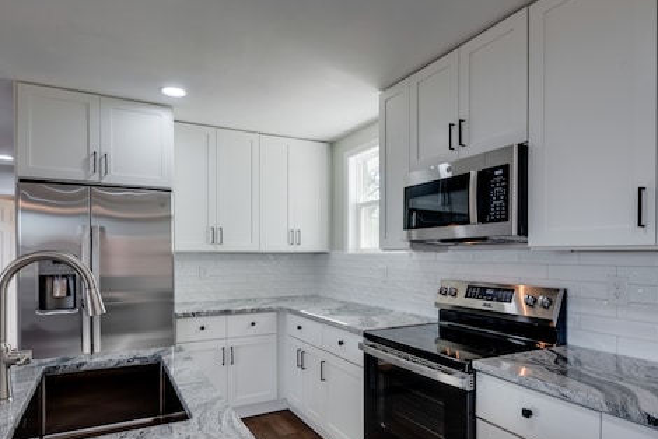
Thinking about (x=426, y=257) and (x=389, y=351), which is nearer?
(x=389, y=351)

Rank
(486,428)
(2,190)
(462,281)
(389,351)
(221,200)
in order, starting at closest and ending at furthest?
1. (486,428)
2. (389,351)
3. (462,281)
4. (221,200)
5. (2,190)

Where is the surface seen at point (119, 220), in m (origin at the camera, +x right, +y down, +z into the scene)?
(-1.40, 0.01, 2.76)

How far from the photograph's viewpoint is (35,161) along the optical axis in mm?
2520

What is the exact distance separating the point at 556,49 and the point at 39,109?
277cm

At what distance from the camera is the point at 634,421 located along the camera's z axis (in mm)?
1221

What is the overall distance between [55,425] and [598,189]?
204 cm

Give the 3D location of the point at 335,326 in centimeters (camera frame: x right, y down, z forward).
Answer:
(3, 68, 268)

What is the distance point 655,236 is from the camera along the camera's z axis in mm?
1455

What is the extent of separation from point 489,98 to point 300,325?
6.45ft

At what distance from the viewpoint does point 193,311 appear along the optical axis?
307 centimetres

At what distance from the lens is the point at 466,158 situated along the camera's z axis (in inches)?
82.9

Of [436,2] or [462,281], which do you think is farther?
[462,281]

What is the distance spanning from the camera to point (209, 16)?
1883 millimetres

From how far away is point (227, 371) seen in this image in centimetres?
315

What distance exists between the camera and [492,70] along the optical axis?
2040mm

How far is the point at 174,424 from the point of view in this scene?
984 millimetres

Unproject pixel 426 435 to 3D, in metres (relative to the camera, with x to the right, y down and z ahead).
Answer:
(0.43, 0.97, 1.90)

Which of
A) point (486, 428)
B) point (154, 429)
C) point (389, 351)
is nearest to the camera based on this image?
point (154, 429)

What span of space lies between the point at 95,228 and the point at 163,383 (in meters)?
1.60

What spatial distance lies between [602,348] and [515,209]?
71 centimetres

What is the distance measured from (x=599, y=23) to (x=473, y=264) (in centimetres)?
134

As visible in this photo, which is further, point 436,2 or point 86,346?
point 86,346
